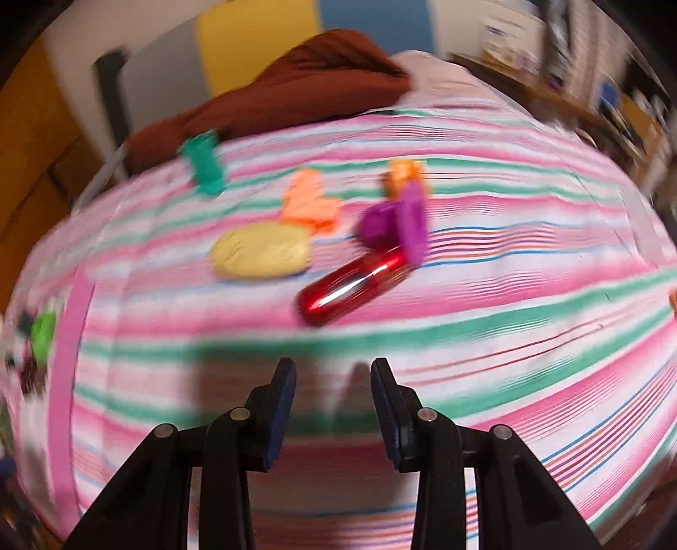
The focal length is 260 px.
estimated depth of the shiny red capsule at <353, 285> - 6 inches
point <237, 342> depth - 6 inches
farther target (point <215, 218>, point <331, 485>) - Point <215, 218>
